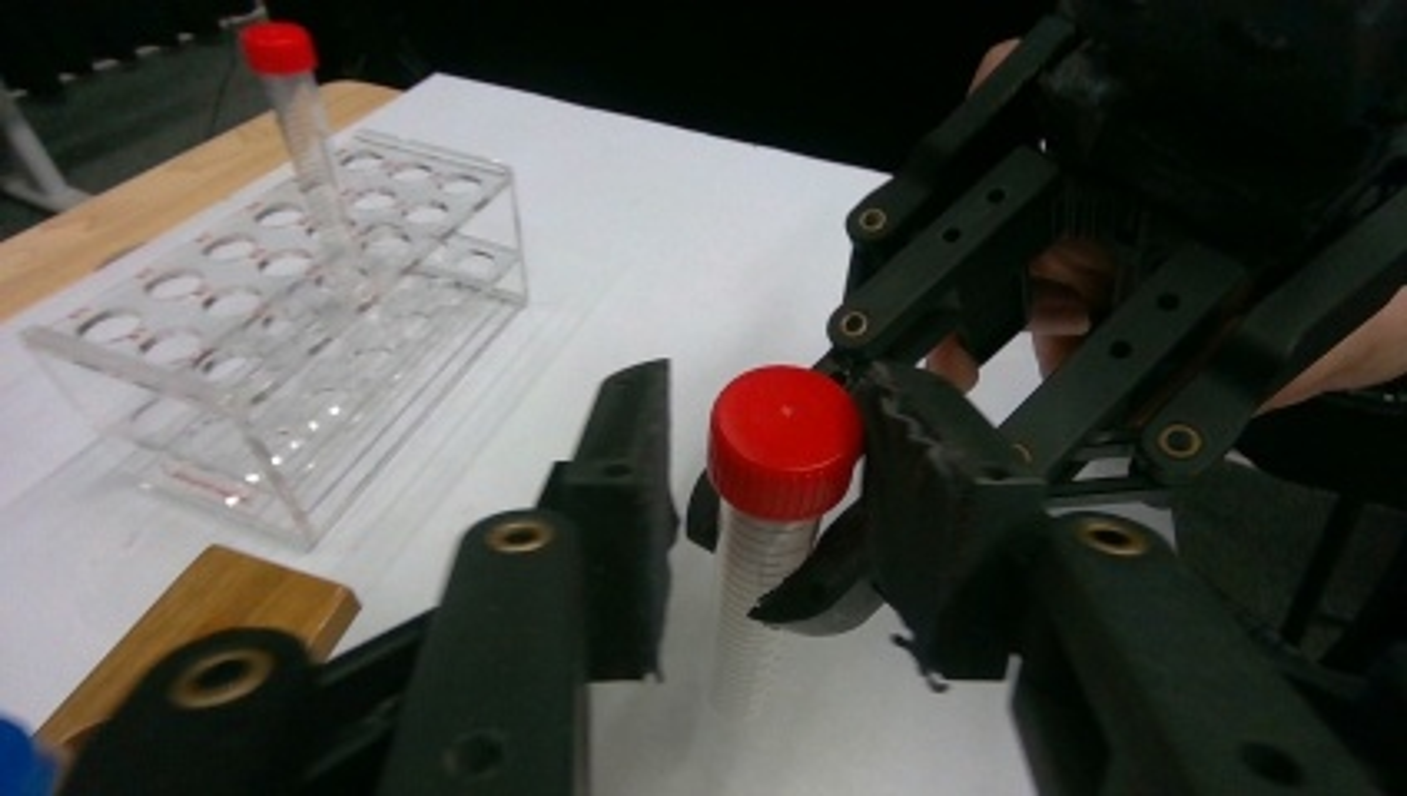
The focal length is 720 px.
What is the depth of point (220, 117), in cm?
173.8
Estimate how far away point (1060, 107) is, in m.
0.13
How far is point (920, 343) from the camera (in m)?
0.14
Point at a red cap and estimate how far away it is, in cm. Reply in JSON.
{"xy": [784, 426], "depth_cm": 9.8}
